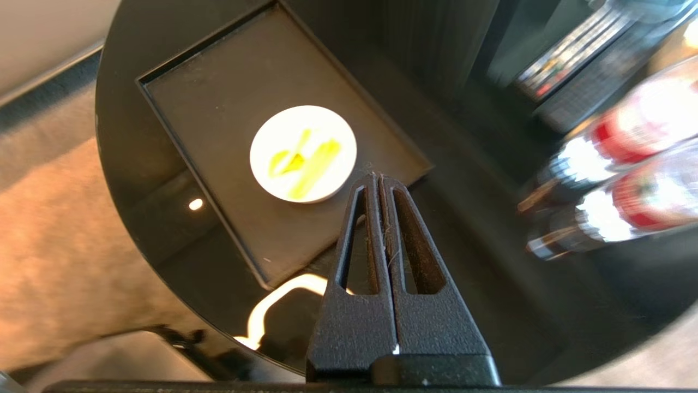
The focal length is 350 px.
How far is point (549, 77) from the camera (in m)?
0.47
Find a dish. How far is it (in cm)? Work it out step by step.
Position in the image: (303, 153)
Opposite edges: (250, 154), (356, 154)
Size in pixels = 356 − 250 = 106 px
Real size ≈ 13.0 cm
Depth = focal length × real size / size in pixels = 350 × 13.0 / 106 = 42.9 cm
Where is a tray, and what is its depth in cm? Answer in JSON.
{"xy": [218, 92], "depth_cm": 49.9}
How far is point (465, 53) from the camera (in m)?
0.51
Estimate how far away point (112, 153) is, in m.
0.48
